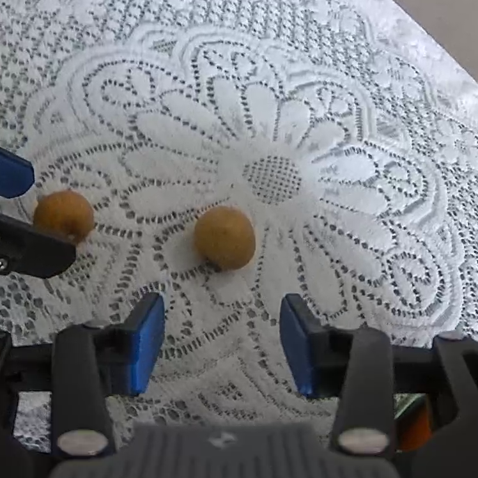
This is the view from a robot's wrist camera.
Query: narrower than 6 cm, the yellow-green fruit at [222, 238]?
A: No
B: Yes
Result: B
